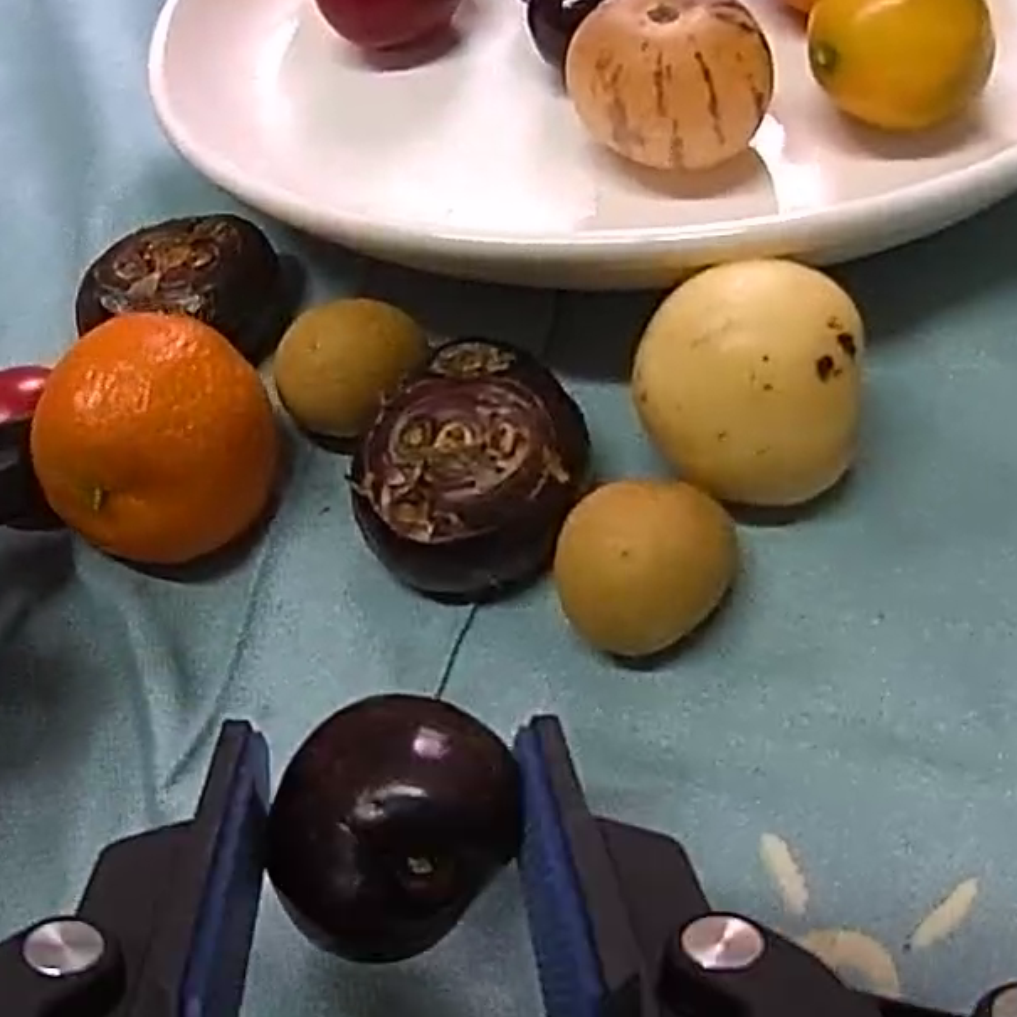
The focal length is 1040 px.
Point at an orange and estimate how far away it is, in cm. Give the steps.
Pixel: (153, 434)
Edges: (66, 351), (246, 531)
Size in pixels = √((246 − 66)² + (531 − 351)²) = 255 px
Actual size ≈ 4.4 cm
Distance from the camera = focal length × actual size / size in pixels = 1040 × 4.4 / 255 = 17.9 cm
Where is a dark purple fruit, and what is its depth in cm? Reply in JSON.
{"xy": [395, 814], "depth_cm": 10.5}
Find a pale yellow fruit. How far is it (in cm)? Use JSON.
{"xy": [750, 358], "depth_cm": 14.2}
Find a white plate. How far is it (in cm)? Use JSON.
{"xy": [461, 162], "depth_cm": 22.5}
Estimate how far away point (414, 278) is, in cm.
21.4
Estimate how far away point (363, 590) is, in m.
0.176
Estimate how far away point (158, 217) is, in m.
0.252
